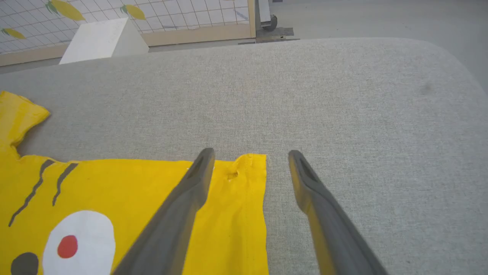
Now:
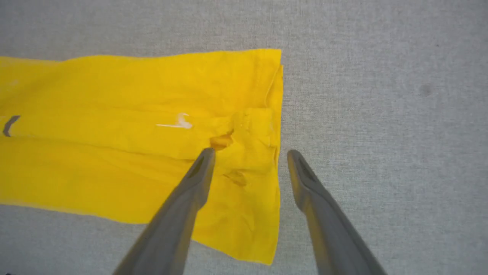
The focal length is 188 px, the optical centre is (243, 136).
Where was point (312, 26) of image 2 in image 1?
[291, 248]
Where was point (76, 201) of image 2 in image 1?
out of view
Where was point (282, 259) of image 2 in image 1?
out of view
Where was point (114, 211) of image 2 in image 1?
out of view
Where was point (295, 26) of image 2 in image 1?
[275, 248]
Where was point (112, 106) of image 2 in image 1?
out of view
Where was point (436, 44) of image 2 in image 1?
[408, 262]
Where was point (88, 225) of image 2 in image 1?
out of view
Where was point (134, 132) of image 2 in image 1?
out of view
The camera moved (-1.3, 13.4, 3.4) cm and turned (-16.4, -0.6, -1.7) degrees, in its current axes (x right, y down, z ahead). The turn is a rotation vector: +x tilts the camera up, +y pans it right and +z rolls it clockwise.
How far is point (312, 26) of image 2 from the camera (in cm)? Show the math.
In image 1: (291, 248)
Lens distortion: small
Without the rotation = (291, 248) rotated by (16.4, 0.6, 1.7) degrees = (285, 186)
Parallax in y = 186 - 26 = 160 px
Pixels from centre = 186 - 136 = 50 px
Depth = (focal length * move down - pixels from centre * move ahead) / parallax = (188 * 13.4 - 50 * 3.4) / 160 = (2519.2 - 170) / 160 = 2349.2 / 160 = 14.7 cm
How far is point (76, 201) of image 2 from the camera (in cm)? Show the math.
In image 1: out of view, so can't triangulate
Depth ~ 14.1 cm
